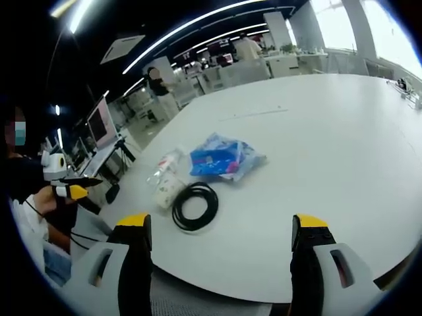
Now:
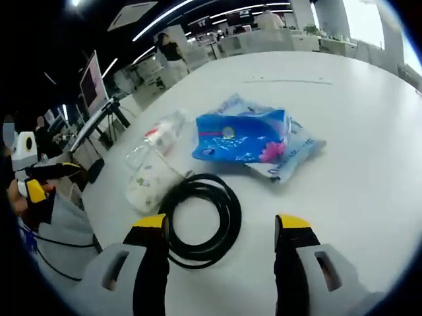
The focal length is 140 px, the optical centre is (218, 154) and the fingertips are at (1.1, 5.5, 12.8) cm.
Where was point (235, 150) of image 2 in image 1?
[213, 168]
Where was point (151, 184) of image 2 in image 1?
[168, 190]
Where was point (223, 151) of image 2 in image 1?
[206, 169]
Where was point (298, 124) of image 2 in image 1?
[251, 148]
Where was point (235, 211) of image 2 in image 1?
[215, 200]
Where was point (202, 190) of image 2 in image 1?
[197, 192]
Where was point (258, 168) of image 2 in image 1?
[224, 176]
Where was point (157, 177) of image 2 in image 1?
[172, 185]
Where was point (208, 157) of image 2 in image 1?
[198, 173]
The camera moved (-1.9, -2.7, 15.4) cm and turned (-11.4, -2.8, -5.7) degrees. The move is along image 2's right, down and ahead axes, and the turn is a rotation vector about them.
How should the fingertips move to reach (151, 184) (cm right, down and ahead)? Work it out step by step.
Same point in image 1: (168, 190)
Lens distortion: small
With the camera's turn undone = (168, 190) rotated by (11.4, 2.8, 5.7) degrees = (175, 157)
Disparity in y = 157 - 184 = -27 px
Pixels from centre = 157 - 154 = 3 px
Depth = (focal length × move down - pixels from centre × move ahead) / disparity = (140 × (-2.7) - 3 × 15.4) / (-27) = (-378 - 46.2) / (-27) = -424.2 / (-27) = 15.7 cm
Right of the camera ≈ -8.4 cm
Down from the camera ≈ 3.8 cm
From the fingertips = (right, down, depth) - fingertips = (-8.4, 3.8, 15.7) - (1.1, 5.5, 12.8) = (-9.5, -1.7, 2.9) cm
Between the fingers? no
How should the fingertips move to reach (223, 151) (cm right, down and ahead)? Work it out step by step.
Same point in image 1: (206, 169)
Lens distortion: too large to triangulate
Estimated depth ≈ 18.6 cm
Right of the camera = (x - centre x) × depth / focal length = (223 - 218) × 18.6 / 140 = 0.7 cm
Down from the camera = (y - centre y) × depth / focal length = (151 - 154) × 18.6 / 140 = -0.4 cm
From the fingertips = (right, down, depth) - fingertips = (0.7, -0.4, 18.6) - (1.1, 5.5, 12.8) = (-0.4, -5.9, 5.8) cm
Between the fingers? no
